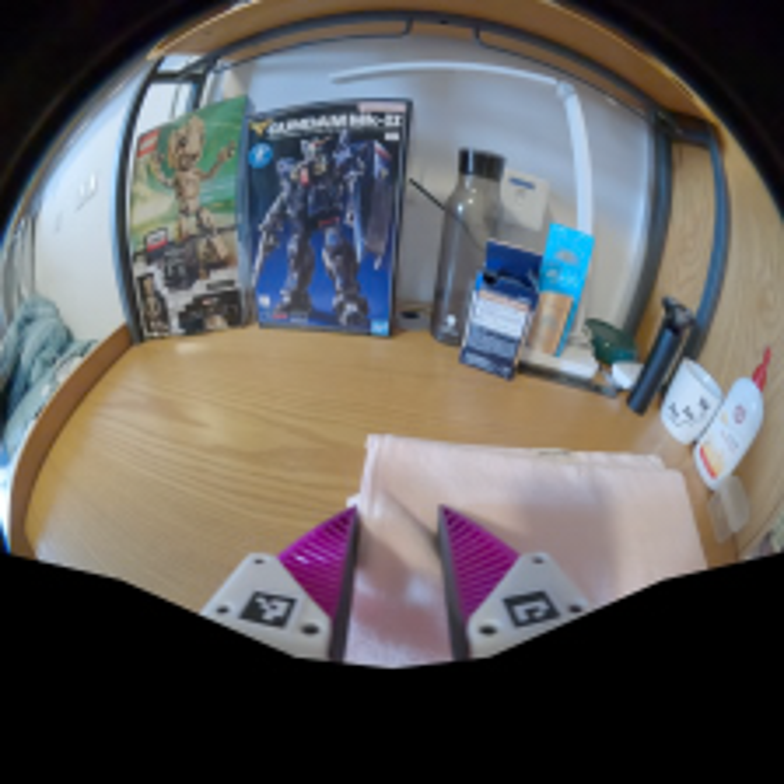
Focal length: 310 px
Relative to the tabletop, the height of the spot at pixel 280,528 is zero millimetres.
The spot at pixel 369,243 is one hundred twenty-seven millimetres above the tabletop.
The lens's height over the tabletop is one hundred ninety-eight millimetres.
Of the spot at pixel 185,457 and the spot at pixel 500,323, the spot at pixel 185,457 is lower.
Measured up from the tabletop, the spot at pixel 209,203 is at one hundred ninety-two millimetres.
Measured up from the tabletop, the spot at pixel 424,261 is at sixty-eight millimetres.
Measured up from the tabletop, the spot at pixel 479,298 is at eighty-eight millimetres.
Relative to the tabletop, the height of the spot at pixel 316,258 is one hundred five millimetres.
